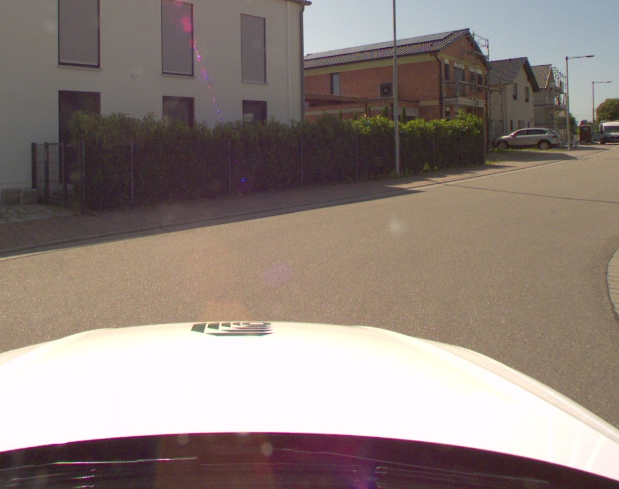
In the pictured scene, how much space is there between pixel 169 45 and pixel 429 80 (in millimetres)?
19516

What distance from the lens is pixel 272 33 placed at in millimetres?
14967

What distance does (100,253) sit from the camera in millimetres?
6202

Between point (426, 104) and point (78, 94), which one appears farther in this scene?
point (426, 104)

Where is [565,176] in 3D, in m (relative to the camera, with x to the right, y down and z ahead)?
(8.11, -2.29, 17.28)

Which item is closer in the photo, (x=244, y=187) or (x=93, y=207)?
(x=93, y=207)

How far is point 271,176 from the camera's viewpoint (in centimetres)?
1222

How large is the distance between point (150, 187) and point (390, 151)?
934cm

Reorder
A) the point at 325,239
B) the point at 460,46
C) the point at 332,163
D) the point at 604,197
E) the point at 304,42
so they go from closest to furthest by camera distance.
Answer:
the point at 325,239 < the point at 604,197 < the point at 332,163 < the point at 304,42 < the point at 460,46

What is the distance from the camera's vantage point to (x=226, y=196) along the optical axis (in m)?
11.0

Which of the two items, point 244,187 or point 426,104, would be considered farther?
point 426,104

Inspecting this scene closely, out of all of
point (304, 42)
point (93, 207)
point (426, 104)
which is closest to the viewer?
point (93, 207)

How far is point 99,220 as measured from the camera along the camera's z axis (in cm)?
789

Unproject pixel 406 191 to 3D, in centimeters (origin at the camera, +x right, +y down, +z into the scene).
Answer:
(241, -137, 1299)

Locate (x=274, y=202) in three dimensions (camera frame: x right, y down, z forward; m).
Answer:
(-0.77, -0.86, 10.31)

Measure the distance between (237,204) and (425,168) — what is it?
33.8 feet

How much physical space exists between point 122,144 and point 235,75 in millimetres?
6270

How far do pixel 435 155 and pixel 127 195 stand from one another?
13.1 metres

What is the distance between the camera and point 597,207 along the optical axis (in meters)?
10.9

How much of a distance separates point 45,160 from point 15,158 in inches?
31.3

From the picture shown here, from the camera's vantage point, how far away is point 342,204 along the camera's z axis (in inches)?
417

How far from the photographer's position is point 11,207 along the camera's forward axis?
9.01 m

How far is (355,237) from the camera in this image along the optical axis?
7.48 meters
